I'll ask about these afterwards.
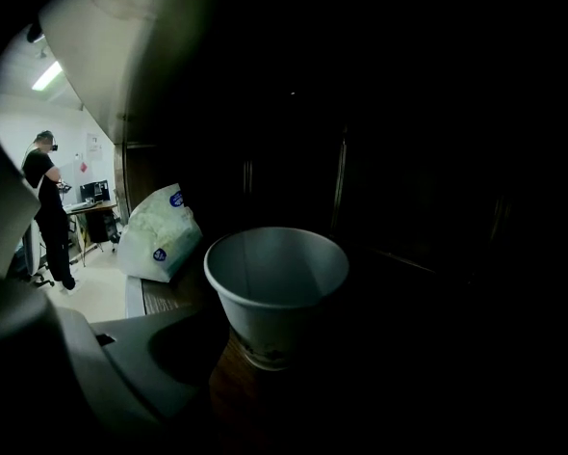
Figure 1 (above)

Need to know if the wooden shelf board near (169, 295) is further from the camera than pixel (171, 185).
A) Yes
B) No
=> B
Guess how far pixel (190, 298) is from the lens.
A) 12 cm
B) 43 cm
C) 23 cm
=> A
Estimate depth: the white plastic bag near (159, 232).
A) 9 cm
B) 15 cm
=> B
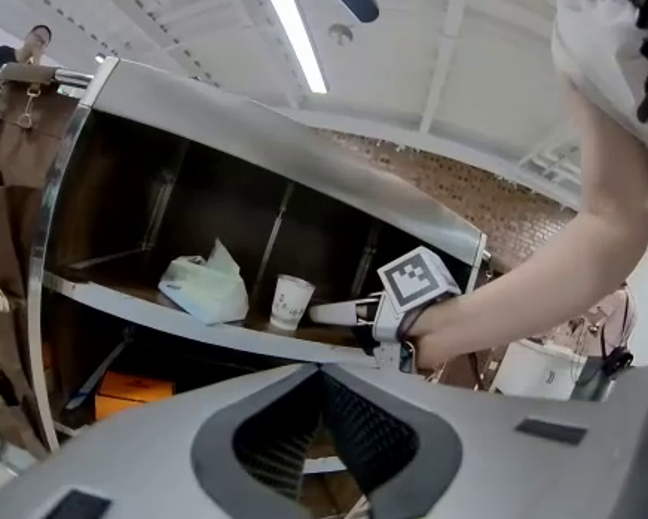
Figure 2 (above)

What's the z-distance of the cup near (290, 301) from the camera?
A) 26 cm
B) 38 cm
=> B
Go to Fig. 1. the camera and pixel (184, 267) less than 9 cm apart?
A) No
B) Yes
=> A
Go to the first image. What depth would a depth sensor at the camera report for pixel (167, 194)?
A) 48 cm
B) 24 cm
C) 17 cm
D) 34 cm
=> C
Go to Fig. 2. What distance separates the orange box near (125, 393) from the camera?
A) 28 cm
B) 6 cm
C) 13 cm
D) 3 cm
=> A
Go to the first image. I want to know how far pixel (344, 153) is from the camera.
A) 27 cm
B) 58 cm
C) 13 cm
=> A
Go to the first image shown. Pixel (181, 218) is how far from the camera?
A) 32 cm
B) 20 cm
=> B
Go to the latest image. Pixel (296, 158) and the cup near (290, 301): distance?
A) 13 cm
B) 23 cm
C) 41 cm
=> B
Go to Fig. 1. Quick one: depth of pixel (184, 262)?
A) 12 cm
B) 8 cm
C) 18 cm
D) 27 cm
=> C
